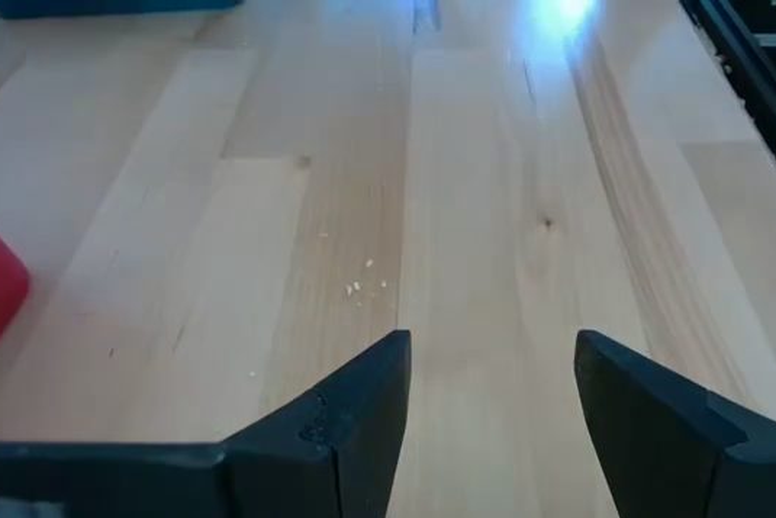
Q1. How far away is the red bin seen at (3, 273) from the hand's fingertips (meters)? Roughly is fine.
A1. about 0.19 metres

